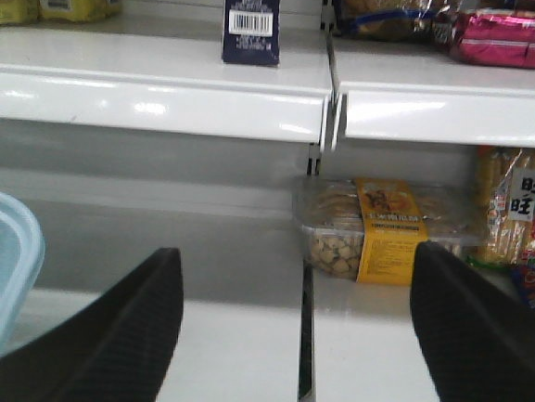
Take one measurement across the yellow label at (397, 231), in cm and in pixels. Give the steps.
True span ~ 7.5 cm
Endpoints: (364, 232), (427, 231)
Span in the image = sqrt((427 - 364)**2 + (232 - 231)**2) = 63 px
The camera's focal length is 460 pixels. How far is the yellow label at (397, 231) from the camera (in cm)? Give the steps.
Distance = focal length * true span / span in the image = 460 * 7.5 / 63 = 54.8 cm
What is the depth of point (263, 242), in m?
0.659
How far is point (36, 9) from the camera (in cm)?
47.5
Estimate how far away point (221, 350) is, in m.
0.476
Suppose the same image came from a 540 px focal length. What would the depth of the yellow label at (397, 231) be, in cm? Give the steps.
Distance = focal length * true span / span in the image = 540 * 7.5 / 63 = 64.3 cm
